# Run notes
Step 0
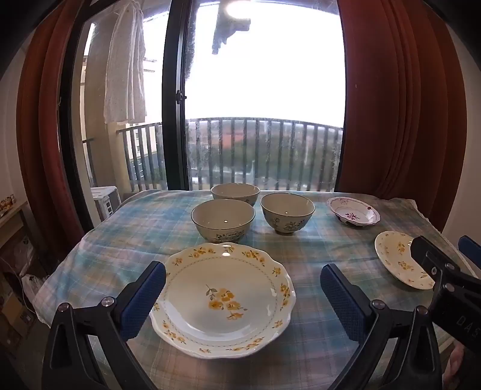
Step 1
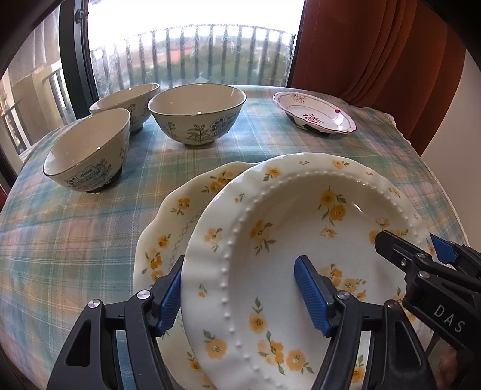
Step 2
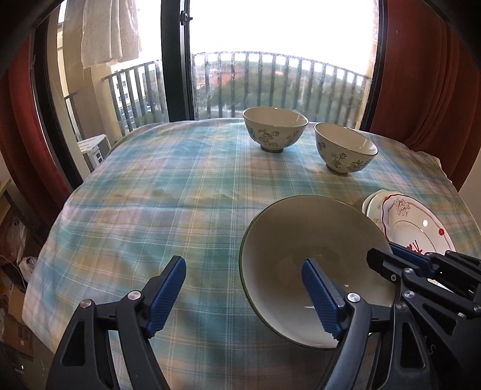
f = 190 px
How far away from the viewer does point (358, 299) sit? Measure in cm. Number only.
6.7

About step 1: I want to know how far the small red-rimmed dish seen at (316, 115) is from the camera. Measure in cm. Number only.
33.7

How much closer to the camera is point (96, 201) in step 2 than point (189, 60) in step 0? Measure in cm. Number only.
32.7

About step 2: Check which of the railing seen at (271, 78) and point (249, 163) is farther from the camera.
railing seen at (271, 78)

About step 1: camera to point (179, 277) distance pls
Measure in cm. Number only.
9.0

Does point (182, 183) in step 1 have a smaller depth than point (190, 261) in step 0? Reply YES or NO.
YES

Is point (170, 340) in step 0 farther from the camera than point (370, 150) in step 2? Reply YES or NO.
NO

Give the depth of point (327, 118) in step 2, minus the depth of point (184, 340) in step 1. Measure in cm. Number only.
174.1

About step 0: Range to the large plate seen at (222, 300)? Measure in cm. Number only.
25.0

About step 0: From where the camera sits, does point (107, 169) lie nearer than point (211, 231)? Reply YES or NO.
NO

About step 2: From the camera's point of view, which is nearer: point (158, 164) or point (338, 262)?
point (338, 262)

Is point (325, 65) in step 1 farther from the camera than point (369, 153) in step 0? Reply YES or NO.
NO

